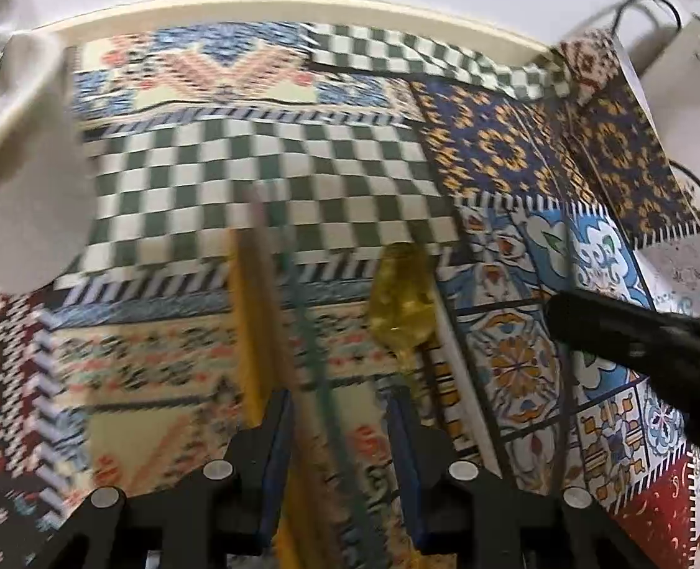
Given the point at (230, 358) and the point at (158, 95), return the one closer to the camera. point at (230, 358)
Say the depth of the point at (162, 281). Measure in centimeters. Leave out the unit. 15.5
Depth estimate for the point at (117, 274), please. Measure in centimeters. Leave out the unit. 15.0
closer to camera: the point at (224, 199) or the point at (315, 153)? point at (224, 199)
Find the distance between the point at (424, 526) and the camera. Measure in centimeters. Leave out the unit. 6.4
